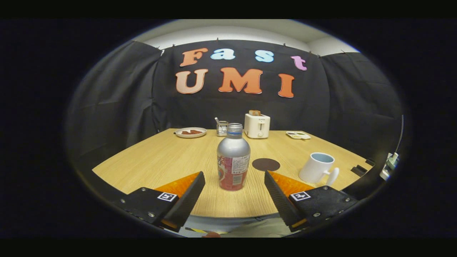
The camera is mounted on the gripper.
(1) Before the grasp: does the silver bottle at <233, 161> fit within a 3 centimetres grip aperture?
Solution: no
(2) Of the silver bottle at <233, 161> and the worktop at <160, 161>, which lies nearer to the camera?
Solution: the silver bottle
